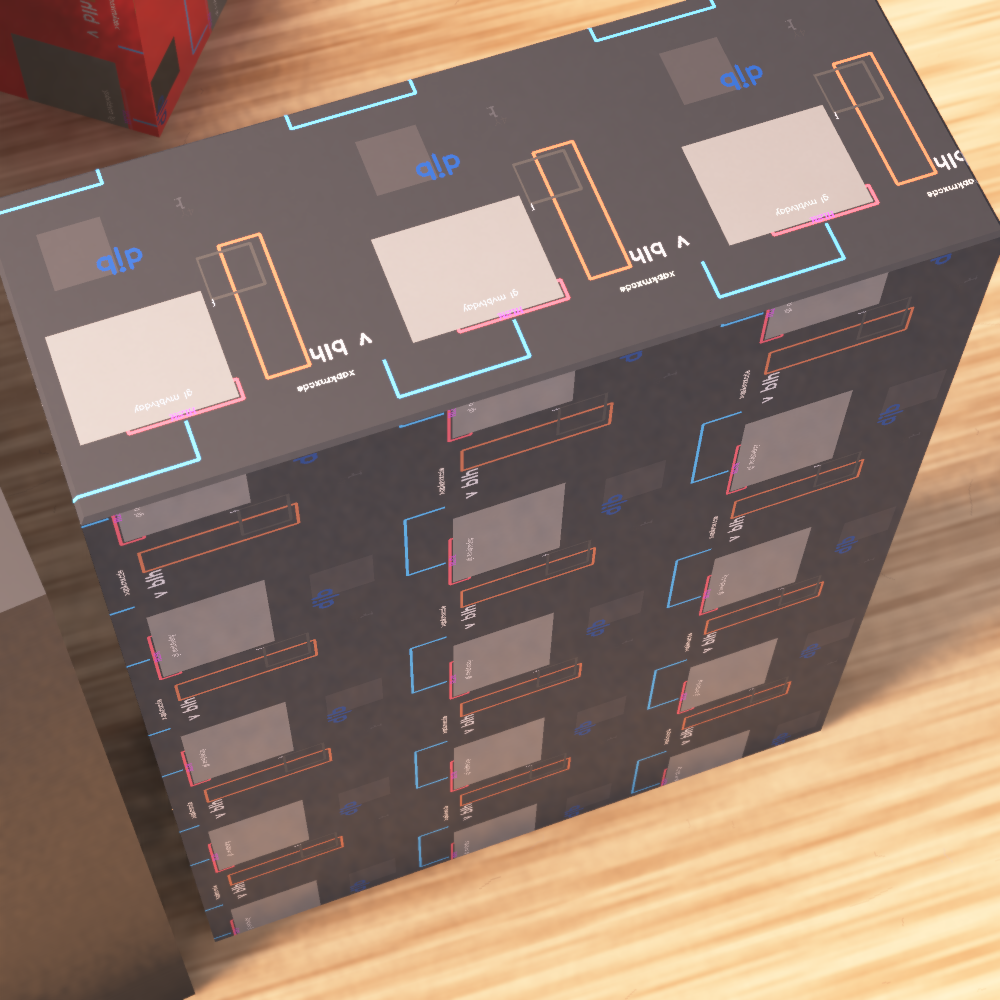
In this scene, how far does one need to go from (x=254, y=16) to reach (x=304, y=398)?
33.4 centimetres

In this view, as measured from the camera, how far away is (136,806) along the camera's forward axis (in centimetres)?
56.0

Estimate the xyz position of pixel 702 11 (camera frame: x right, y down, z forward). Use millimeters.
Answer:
(34, -82, 396)

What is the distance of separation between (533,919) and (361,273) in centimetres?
22.5

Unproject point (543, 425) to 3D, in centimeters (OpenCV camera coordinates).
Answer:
(0.7, -1.2, 37.7)

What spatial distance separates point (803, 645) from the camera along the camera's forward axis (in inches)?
20.19

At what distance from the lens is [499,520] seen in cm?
40.2

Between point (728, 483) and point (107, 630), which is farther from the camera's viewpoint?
point (107, 630)

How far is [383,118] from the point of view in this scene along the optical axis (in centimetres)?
38.5

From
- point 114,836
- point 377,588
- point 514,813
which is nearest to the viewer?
point 377,588

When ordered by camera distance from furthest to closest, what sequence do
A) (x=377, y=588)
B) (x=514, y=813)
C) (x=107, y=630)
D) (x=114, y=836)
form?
1. (x=107, y=630)
2. (x=514, y=813)
3. (x=114, y=836)
4. (x=377, y=588)

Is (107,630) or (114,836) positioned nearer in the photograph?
(114,836)

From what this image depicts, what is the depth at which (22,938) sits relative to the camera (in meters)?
0.459

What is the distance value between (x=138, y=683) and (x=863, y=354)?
13.7 centimetres

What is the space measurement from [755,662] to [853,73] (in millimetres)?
161

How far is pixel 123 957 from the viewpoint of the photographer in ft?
1.625

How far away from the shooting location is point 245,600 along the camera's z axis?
393 millimetres

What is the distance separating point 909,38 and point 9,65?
25.3cm

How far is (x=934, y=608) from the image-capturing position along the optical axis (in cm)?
58.7

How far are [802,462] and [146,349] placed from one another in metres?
0.128

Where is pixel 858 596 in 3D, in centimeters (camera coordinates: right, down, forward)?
(7.6, 2.1, 49.8)

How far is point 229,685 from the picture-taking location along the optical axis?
421mm
